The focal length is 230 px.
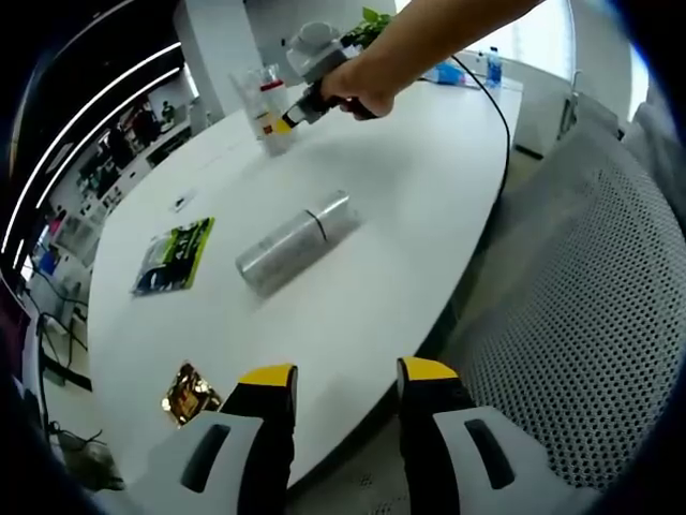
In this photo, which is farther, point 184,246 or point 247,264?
point 184,246

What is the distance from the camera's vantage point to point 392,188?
0.826 feet

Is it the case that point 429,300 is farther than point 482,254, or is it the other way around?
point 482,254

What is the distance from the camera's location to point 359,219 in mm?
229

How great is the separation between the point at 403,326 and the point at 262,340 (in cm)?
11.2

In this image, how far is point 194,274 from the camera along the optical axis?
0.738ft

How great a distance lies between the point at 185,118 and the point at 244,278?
3.679m

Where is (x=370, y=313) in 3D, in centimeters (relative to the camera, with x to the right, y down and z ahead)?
(1.8, 4.2, 16.8)

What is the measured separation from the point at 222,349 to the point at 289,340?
0.067 m

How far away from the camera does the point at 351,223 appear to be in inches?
8.94

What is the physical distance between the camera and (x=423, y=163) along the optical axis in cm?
27.5

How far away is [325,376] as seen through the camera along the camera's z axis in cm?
14.4

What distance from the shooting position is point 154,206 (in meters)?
0.392

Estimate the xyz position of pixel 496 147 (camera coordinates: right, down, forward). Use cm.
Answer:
(25.3, -18.6, 29.0)

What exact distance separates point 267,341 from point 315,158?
0.275 meters

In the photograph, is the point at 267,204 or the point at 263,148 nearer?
the point at 267,204

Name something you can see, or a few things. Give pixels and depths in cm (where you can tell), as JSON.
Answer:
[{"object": "gold packet", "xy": [191, 392], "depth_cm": 14.1}, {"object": "mesh chair", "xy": [600, 322]}, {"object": "cable", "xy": [503, 119]}, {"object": "standing group", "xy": [257, 94], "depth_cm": 29.8}, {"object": "silver bottle", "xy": [296, 243], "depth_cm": 19.4}, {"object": "green sachet", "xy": [172, 258], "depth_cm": 24.8}]

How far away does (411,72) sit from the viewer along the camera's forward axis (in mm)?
183
